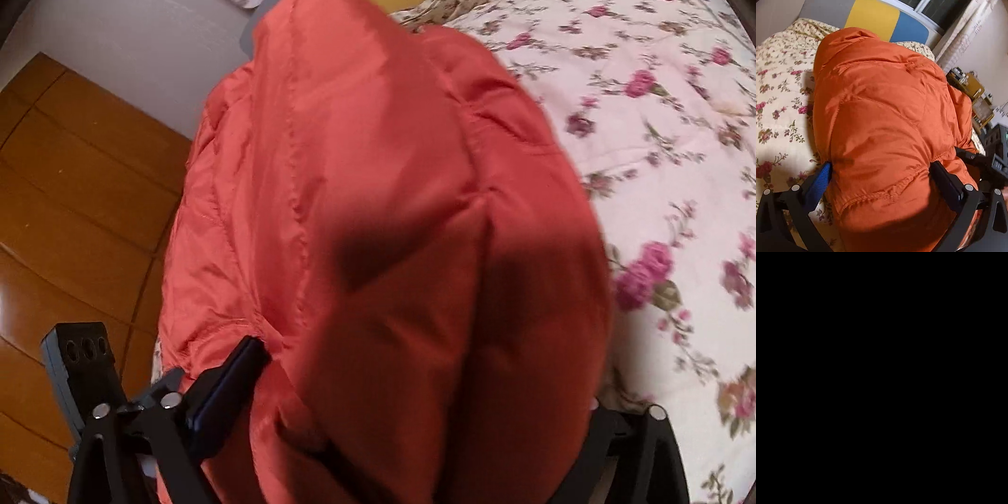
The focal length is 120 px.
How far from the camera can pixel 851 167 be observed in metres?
0.083

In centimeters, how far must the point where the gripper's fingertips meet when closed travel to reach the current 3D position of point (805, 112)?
14.0

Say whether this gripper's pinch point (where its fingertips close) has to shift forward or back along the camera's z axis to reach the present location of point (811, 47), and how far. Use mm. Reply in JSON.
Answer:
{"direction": "forward", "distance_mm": 291}

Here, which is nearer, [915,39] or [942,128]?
[942,128]

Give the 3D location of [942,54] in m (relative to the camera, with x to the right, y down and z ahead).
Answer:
(0.729, -0.868, 1.113)

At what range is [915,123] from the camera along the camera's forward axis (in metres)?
0.101

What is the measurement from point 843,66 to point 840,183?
0.118 m

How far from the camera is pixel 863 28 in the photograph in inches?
25.64

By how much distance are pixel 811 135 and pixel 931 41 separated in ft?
5.257

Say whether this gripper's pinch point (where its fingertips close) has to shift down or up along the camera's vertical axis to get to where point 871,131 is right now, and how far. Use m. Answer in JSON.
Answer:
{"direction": "up", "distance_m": 0.035}

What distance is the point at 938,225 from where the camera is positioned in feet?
0.204

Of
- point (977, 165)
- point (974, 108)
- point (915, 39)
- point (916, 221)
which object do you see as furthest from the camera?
point (974, 108)

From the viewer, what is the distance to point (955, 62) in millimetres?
1172

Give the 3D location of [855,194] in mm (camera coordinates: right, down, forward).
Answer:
(-19, 49, 76)

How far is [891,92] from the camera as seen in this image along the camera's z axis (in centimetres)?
10.3

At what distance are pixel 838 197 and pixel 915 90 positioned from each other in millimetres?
120

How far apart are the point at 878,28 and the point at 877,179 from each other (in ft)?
3.267

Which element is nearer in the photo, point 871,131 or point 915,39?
point 871,131

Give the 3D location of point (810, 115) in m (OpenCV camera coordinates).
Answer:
(-0.112, -0.018, 0.163)

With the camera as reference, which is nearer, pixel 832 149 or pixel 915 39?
pixel 832 149

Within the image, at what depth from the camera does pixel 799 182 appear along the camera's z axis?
101 mm

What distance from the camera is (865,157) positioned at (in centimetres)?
8.3

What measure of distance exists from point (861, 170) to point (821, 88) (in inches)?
4.14

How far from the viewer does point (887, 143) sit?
8.7cm

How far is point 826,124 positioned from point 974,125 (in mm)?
1934

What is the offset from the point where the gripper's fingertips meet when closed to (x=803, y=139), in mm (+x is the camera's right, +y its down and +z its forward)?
(-106, -21, 6)

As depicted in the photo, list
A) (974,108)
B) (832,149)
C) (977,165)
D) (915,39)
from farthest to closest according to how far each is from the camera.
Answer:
(974,108), (915,39), (977,165), (832,149)
